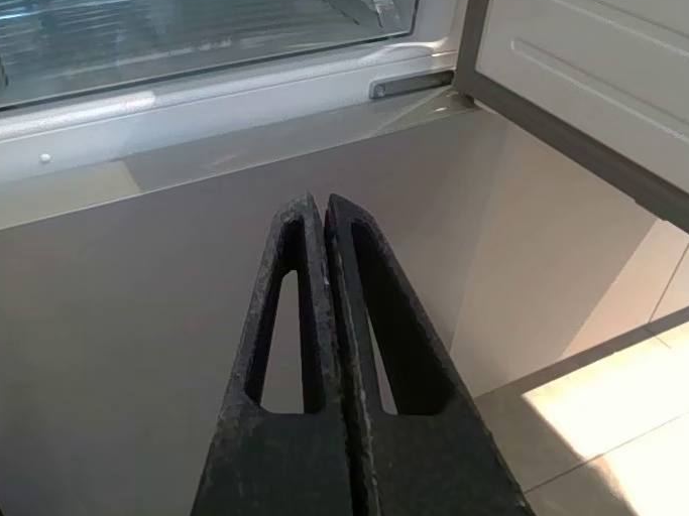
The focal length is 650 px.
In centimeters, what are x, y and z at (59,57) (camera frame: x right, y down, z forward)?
(-23.7, -16.6, 51.1)

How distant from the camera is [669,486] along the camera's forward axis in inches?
49.60

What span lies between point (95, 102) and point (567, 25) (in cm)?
39.5

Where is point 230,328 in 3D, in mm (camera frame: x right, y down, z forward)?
(-123, 73, 682)

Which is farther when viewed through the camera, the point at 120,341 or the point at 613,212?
the point at 613,212

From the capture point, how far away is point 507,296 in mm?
1054

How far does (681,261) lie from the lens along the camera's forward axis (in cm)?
131.9

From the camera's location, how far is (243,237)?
0.61m

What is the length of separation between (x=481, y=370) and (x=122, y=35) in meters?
0.85

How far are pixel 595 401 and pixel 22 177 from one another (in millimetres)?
1195

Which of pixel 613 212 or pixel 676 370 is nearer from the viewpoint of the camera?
pixel 613 212

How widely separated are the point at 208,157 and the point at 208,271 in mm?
112

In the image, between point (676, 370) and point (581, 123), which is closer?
point (581, 123)

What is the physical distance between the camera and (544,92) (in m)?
0.57

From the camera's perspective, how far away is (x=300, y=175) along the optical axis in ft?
1.99

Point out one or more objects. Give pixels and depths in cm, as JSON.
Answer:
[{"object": "lowest silver panel", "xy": [123, 326], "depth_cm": 60.4}]

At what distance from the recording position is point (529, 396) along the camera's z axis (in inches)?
53.96

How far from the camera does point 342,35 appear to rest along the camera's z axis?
643 millimetres
